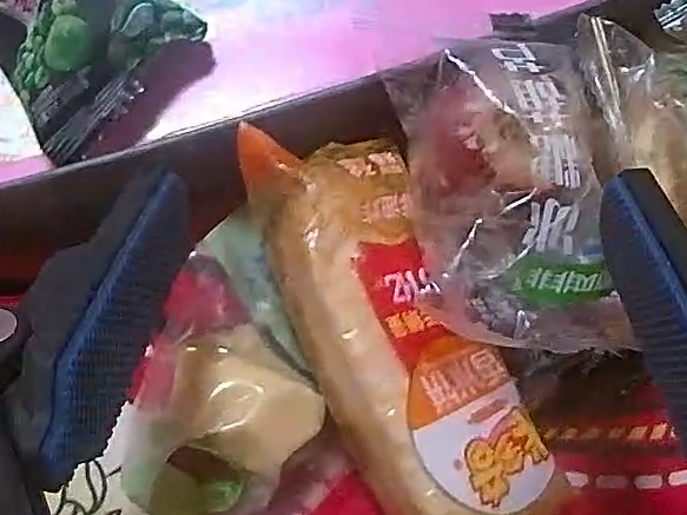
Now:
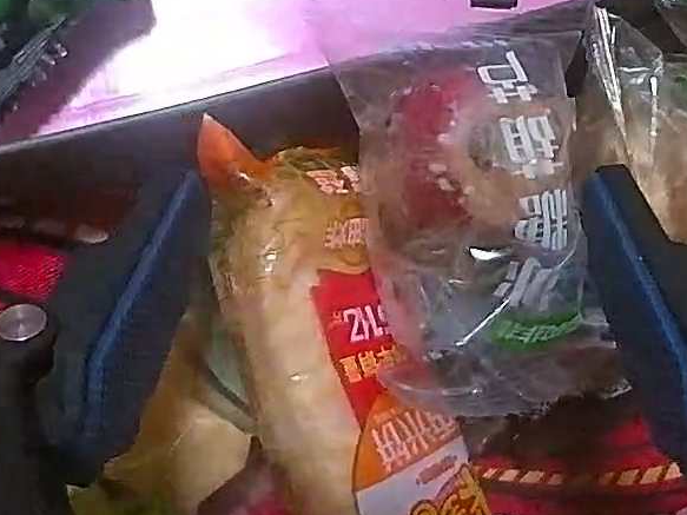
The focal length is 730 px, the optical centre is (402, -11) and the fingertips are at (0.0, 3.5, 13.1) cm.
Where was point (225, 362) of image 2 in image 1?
[283, 332]
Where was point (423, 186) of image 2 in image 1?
[452, 148]
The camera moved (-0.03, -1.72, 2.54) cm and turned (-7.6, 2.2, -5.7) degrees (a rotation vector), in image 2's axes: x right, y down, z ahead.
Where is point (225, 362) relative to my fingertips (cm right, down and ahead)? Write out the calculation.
Same point in image 1: (283, 332)
Lens distortion: too large to triangulate
Depth by eye ≈ 11.4 cm
Right of the camera ≈ -3.1 cm
Down from the camera ≈ 6.6 cm
From the fingertips = (right, down, depth) - fingertips = (-3.1, 6.6, 11.4) - (0.0, 3.5, 13.1) = (-3.1, 3.1, -1.7) cm
Between the fingers? no
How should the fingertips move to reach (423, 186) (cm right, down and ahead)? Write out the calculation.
Same point in image 1: (452, 148)
Lens distortion: small
Corrected for the turn = (452, 148) rotated by (7.6, -2.2, 5.7) degrees = (412, 52)
Shift in y = 52 - 186 = -134 px
Pixels from centre = 52 - (-11) = 63 px
Depth = (focal length · move down - pixels from centre · move ahead) / shift = (730 · (-1.72) - 63 · 2.54) / (-134) = (-1255.6 - 160.02) / (-134) = -1415.62 / (-134) = 10.6 cm
Right of the camera = (x - centre x) · depth / focal length = (423 - 402) · 10.6 / 730 = 0.3 cm
Down from the camera = (y - centre y) · depth / focal length = (186 - (-11)) · 10.6 / 730 = 2.9 cm
From the fingertips = (right, down, depth) - fingertips = (0.3, 2.9, 10.6) - (0.0, 3.5, 13.1) = (0.3, -0.6, -2.5) cm
Between the fingers? maybe
